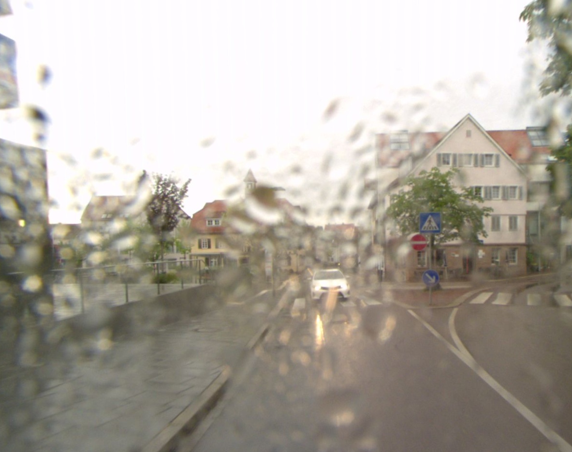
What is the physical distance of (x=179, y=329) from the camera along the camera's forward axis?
11458 millimetres

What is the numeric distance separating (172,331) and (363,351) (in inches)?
209

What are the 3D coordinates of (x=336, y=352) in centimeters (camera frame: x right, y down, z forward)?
(101, 244, 822)

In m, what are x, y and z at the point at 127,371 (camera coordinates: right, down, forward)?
(-2.38, 2.26, 6.93)

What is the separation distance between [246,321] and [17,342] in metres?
7.07

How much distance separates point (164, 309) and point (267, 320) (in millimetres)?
3193

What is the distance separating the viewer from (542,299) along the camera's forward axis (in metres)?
16.0

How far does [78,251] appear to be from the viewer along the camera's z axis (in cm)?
7034

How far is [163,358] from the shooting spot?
7837 mm

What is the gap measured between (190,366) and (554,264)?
157 feet

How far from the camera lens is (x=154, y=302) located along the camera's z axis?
12.1 metres

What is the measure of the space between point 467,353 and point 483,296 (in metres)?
12.7

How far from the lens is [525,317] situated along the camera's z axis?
1159 cm

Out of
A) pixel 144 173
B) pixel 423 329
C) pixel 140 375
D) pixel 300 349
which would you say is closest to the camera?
pixel 140 375

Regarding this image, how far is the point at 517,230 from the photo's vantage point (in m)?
35.2

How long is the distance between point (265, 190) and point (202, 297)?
1056cm

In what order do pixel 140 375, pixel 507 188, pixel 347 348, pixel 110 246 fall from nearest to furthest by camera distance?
pixel 140 375, pixel 347 348, pixel 507 188, pixel 110 246

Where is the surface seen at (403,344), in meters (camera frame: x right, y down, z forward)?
(2.40, 2.40, 8.50)

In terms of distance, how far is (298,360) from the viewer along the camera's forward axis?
25.9ft

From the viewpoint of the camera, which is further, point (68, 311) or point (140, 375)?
point (68, 311)

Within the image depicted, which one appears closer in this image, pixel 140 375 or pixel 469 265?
pixel 140 375

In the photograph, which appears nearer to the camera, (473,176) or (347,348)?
(347,348)

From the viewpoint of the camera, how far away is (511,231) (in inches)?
1387
